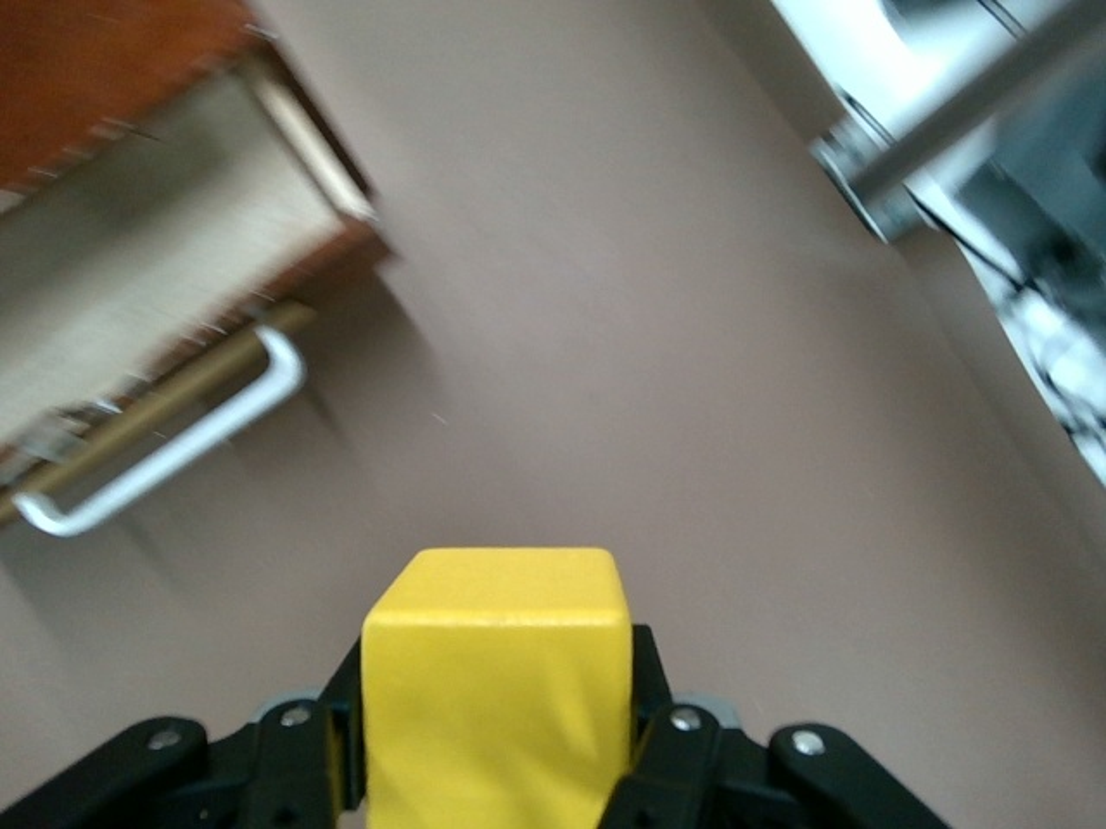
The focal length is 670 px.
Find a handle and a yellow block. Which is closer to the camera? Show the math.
Handle: at (286, 372), depth ≈ 36.5 cm
Yellow block: at (496, 655), depth ≈ 12.9 cm
Compare the depths: 12.9 < 36.5
Answer: yellow block
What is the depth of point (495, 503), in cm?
51.8
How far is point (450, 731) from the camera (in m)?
0.129
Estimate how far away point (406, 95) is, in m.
0.525
